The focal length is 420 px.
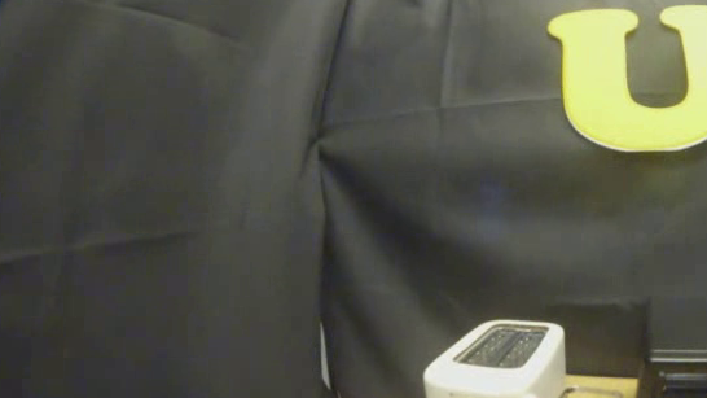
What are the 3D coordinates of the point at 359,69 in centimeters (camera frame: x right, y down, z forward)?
(-0.8, -32.6, 90.7)

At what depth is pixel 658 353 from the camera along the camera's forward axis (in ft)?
0.945

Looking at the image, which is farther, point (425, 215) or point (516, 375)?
point (425, 215)

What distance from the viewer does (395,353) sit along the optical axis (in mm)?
828

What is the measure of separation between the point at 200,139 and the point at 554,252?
26.05 inches

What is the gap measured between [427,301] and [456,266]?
110 millimetres

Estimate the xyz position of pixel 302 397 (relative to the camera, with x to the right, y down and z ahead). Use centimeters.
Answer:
(-14.1, 43.0, 75.2)

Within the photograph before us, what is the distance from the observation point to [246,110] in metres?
0.757

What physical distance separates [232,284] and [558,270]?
575 millimetres

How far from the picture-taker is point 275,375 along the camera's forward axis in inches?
28.46

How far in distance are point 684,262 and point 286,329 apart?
734mm

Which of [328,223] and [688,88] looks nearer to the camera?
[688,88]

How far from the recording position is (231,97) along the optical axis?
739 mm

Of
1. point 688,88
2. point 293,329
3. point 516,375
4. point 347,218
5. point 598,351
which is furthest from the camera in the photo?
point 347,218

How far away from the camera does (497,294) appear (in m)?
0.703

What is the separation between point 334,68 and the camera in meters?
0.941

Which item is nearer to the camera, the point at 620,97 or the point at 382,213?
the point at 620,97

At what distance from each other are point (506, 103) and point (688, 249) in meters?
0.448

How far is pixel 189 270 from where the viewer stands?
651mm

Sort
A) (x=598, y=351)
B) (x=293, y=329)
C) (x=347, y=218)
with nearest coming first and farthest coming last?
(x=598, y=351) → (x=293, y=329) → (x=347, y=218)

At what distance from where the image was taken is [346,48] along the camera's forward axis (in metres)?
0.936

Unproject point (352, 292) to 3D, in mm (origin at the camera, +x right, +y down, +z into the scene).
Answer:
(-9, 219, 866)

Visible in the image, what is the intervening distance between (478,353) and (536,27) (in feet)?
2.236
